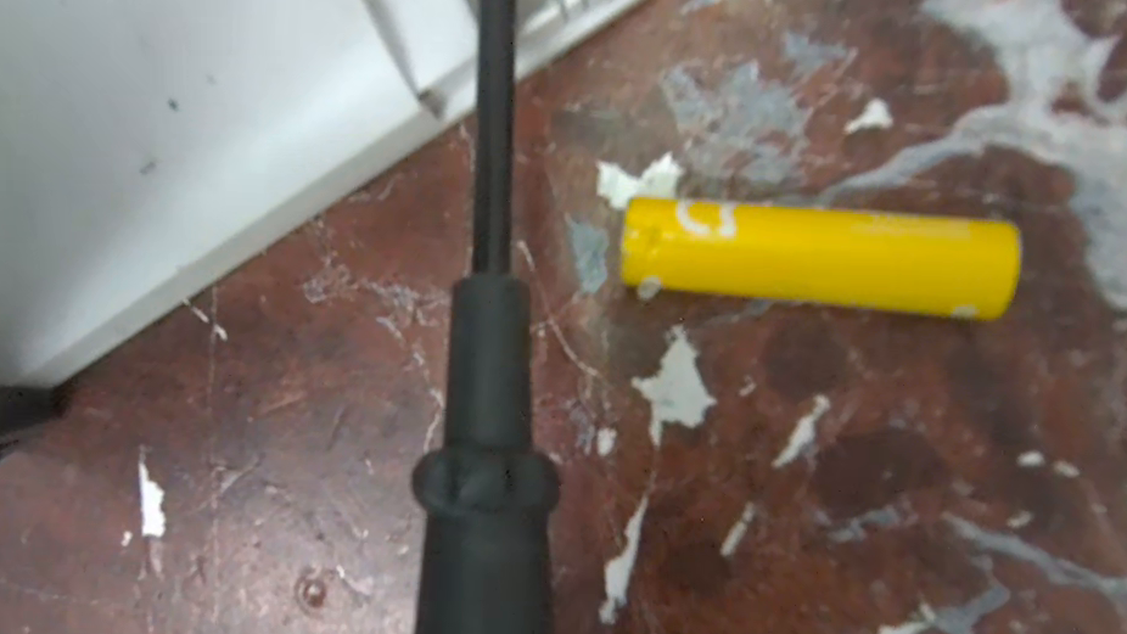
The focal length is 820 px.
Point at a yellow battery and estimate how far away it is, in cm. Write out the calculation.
Pixel: (836, 257)
Opposite edges: (623, 242), (1018, 273)
Size in pixels = √((1018 - 623)² + (273 - 242)²) = 396 px
Real size ≈ 4.3 cm
Depth = focal length × real size / size in pixels = 820 × 4.3 / 396 = 8.9 cm
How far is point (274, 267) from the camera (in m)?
0.121
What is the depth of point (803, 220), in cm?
9.5
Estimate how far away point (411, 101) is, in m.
0.098
